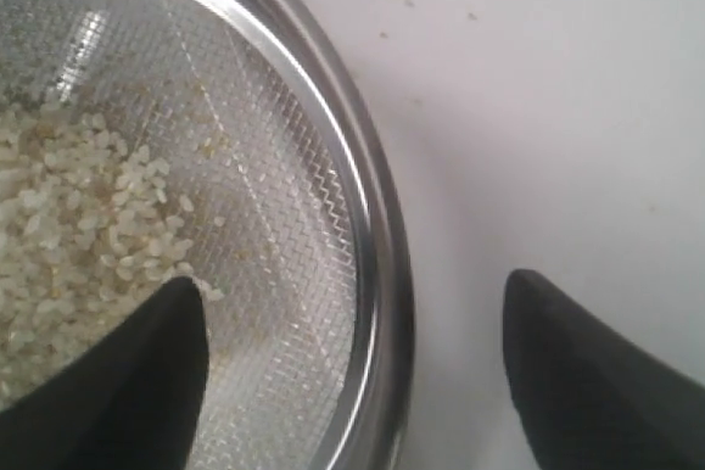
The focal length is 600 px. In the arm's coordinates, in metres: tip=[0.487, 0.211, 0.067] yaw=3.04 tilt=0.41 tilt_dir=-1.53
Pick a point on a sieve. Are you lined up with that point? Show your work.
Sieve: at (162, 29)
Spot straight below the gripper: (351, 309)
Gap right in the image ≈ -0.055 m
Gap up in the image ≈ 0.079 m
Image right, in the arm's axes = (cos(yaw), sin(yaw)) = (cos(3.04), sin(3.04)) = (-0.995, 0.101)
Image up, in the arm's axes = (-sin(yaw), cos(yaw)) = (-0.101, -0.995)
Move = gap right * image right + gap up * image up = -0.055 * (-0.995, 0.101) + 0.079 * (-0.101, -0.995) = (0.047, -0.084) m
Target = tip + move = (0.487, 0.211) + (0.047, -0.084) = (0.534, 0.127) m
Length of the move = sqrt(0.047^2 + (-0.084)^2) = 0.096 m
Lined up (within 0.02 m)? 0.096 >= 0.02, so no
